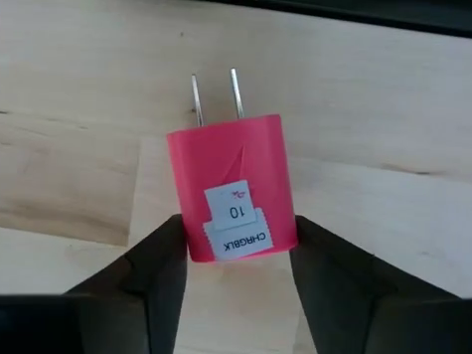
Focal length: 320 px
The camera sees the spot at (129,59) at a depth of 0.115 m.
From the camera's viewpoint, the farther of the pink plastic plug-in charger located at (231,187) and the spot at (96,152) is the spot at (96,152).
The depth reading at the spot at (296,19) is 0.117 m.
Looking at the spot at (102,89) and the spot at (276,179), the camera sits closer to the spot at (276,179).
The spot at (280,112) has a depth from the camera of 0.118 m.
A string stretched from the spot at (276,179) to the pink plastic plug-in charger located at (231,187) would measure 0.012 m.
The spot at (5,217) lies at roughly 0.114 m from the camera.
